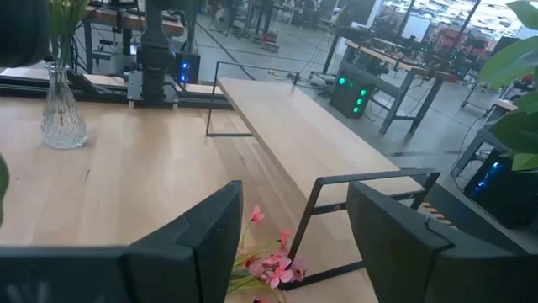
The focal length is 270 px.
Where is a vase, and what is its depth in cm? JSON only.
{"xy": [64, 130], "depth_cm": 48.8}
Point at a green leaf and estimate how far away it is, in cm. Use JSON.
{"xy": [514, 62], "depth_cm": 17.6}
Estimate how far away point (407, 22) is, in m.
3.758
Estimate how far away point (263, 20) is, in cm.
471.5
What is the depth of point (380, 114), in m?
3.698
